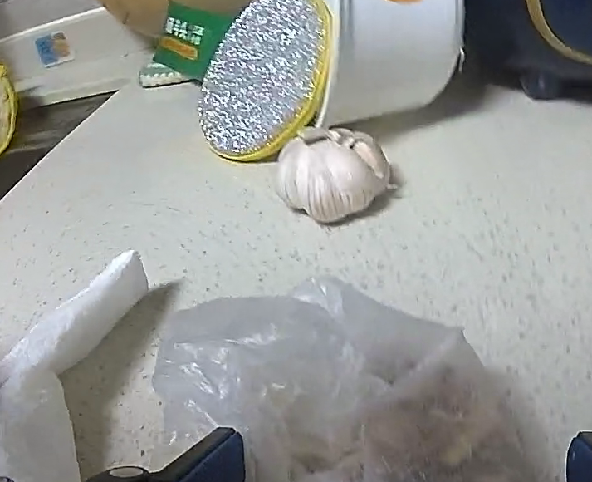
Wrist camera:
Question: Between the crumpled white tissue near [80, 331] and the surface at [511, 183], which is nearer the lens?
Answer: crumpled white tissue near [80, 331]

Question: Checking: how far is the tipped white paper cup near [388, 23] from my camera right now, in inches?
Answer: 11.3

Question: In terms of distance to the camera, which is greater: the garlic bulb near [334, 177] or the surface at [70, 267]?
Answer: surface at [70, 267]

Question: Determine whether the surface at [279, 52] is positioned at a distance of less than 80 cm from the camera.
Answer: Yes

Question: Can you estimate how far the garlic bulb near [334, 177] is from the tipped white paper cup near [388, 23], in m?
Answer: 0.082

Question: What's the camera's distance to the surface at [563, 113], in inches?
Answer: 13.2

